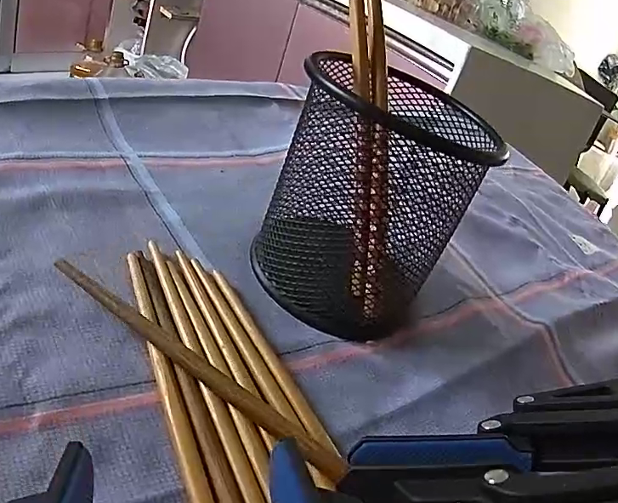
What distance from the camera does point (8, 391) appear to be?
0.142 meters

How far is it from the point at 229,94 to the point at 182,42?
1.389 metres

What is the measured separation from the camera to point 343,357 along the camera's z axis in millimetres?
216

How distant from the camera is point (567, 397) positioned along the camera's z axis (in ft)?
0.592

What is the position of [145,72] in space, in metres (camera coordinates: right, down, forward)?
(-0.512, -0.608, 1.620)

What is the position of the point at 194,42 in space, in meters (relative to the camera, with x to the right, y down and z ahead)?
(-0.301, -0.613, 1.412)

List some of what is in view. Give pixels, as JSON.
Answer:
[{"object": "black mesh cup", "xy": [372, 213]}]

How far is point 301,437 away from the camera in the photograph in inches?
6.60

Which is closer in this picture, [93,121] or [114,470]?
[114,470]

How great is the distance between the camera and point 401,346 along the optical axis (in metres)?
0.234

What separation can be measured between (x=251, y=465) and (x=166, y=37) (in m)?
1.751

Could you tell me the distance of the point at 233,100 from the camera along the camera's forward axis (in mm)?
373

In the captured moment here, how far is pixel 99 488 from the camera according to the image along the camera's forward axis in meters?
0.131

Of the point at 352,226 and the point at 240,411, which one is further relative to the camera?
the point at 352,226

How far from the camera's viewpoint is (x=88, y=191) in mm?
242

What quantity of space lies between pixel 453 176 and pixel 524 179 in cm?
39.0

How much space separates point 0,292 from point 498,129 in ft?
2.848
